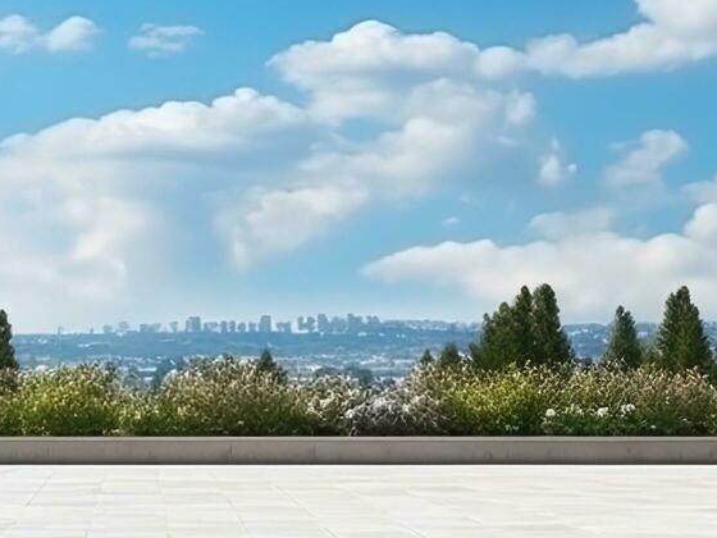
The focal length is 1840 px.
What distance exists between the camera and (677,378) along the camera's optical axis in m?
30.7

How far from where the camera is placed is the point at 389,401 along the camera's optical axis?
29.3 meters

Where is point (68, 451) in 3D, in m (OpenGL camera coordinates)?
(-4.43, -2.79, -27.84)

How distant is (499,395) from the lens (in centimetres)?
2989

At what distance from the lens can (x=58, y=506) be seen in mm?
18597

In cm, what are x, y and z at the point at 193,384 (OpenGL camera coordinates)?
(-265, -186, -2941)

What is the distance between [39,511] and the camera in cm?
1790

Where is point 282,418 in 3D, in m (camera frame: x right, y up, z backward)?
(-1.21, -2.35, -28.97)

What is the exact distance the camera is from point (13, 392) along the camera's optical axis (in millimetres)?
29422

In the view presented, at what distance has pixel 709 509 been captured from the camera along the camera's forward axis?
62.8ft

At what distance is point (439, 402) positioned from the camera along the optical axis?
29.4m

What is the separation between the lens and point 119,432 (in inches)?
1134
